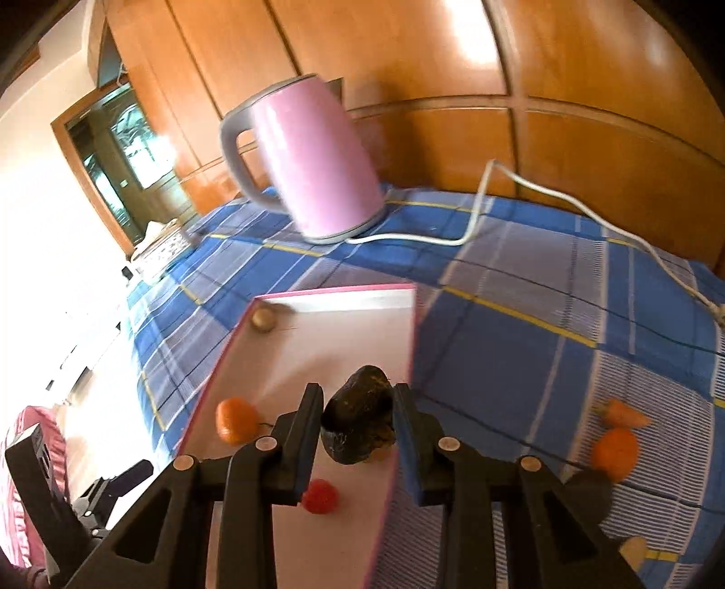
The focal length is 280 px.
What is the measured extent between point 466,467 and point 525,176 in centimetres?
41.9

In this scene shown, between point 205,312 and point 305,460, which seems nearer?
point 305,460

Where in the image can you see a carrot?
(625,415)

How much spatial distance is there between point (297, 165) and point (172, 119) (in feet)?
3.392

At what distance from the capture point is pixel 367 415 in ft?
0.364

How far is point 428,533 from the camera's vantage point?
13.6 centimetres

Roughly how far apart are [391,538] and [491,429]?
0.342 ft

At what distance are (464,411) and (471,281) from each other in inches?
5.47

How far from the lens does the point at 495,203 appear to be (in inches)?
13.52

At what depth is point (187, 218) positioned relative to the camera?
3.465m

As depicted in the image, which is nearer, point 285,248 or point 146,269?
point 285,248

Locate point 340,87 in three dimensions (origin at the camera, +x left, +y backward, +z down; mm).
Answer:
(22, -279, -305)

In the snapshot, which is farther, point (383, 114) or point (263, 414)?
point (383, 114)

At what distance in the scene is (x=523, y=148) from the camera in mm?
290

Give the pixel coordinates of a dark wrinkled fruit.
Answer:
(360, 422)

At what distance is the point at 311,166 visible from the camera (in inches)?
12.53

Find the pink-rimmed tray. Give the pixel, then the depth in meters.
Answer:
(335, 292), 0.277 meters

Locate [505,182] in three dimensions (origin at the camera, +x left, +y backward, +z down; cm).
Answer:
(-22.7, -34.6, -20.4)

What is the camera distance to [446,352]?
0.227 meters

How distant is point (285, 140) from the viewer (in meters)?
0.295
